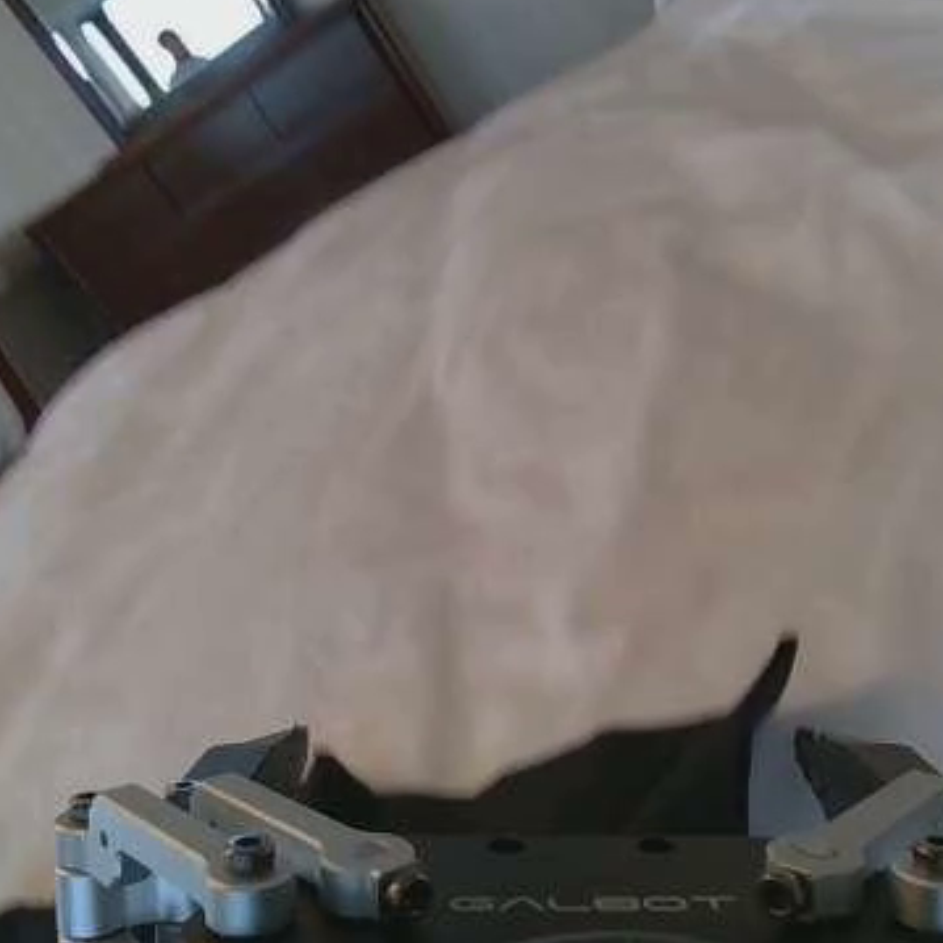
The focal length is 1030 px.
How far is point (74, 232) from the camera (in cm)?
290.9
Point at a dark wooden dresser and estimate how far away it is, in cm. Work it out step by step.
Pixel: (292, 124)
Edge pixels: (63, 272), (403, 53)
Apparent span = sqrt((403 - 63)**2 + (272 - 53)**2) = 404 px
Physical span ~ 115.7 cm
Distance from the camera = focal length * physical span / apparent span = 1030 * 115.7 / 404 = 295.0 cm
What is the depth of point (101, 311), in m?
3.025
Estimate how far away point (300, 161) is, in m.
2.853
